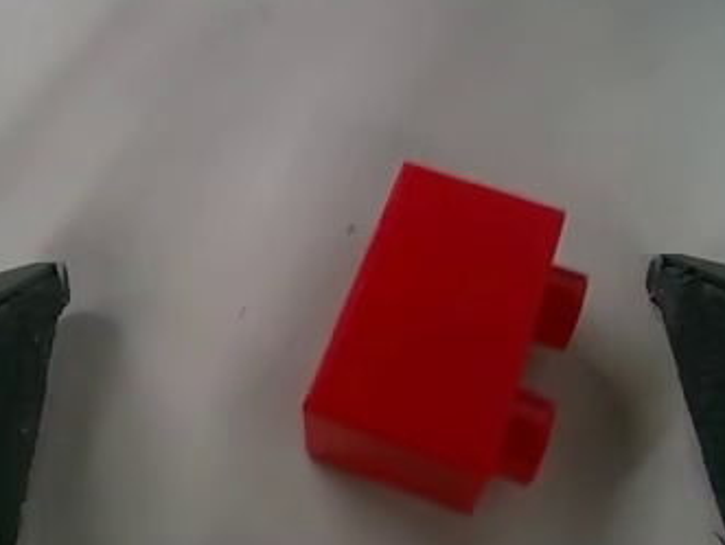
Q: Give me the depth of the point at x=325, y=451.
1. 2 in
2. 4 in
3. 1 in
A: 2
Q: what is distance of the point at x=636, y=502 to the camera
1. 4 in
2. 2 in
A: 1
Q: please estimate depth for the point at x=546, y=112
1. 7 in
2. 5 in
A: 2
